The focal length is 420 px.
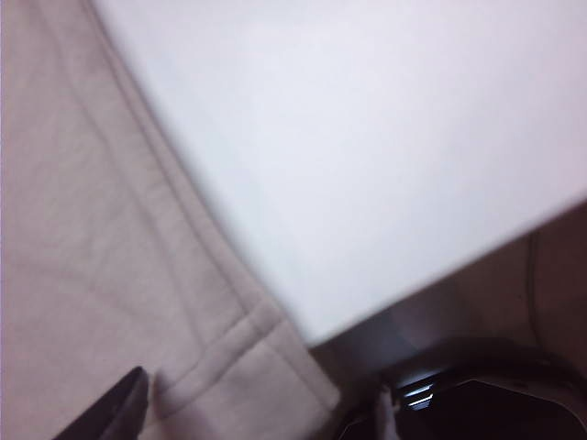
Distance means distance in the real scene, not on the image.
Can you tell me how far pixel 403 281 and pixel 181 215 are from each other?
56 mm

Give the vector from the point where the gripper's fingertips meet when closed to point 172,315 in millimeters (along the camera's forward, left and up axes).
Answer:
(15, 24, 12)

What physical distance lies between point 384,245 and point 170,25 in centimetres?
7.6

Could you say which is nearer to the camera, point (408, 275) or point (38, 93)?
point (408, 275)

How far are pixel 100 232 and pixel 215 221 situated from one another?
4.4 cm

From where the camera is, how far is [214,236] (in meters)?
0.099

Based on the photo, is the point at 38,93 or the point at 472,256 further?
the point at 38,93

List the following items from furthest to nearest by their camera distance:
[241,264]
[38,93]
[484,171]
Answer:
[38,93] > [241,264] > [484,171]

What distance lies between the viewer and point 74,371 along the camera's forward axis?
13.7cm

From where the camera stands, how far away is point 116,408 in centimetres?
8.4

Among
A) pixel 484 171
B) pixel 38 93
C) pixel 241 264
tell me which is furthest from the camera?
pixel 38 93

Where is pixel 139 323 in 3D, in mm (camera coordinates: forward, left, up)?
(118, 45, -29)

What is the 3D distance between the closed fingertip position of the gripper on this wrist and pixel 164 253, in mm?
41

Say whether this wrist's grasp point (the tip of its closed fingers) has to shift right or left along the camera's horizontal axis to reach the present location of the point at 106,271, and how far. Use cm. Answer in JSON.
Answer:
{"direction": "left", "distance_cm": 4.8}

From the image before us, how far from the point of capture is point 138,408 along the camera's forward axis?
0.098 m

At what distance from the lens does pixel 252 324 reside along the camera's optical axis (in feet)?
0.299

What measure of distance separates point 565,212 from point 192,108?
82mm

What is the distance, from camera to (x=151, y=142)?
10.7 cm

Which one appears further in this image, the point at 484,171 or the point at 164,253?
the point at 164,253

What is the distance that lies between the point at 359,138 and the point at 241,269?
0.131 feet

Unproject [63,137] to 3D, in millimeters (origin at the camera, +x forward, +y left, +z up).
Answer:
(129, 72, 25)

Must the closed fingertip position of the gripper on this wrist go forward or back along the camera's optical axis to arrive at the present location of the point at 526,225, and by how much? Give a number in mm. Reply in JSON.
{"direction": "back", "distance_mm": 27}

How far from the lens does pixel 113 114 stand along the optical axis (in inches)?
4.51

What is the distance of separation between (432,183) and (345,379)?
0.169 ft

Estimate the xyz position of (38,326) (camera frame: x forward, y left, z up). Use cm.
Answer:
(14.5, 9.0, -3.8)

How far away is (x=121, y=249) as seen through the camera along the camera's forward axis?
0.120 meters

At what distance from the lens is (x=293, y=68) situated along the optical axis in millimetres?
88
